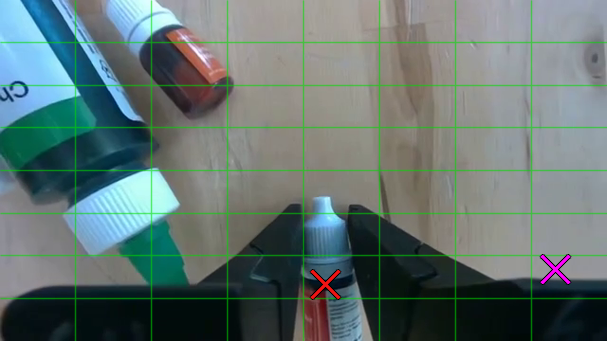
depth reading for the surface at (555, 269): 11.4 cm
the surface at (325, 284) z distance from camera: 9.3 cm
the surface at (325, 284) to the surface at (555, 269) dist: 9.0 cm
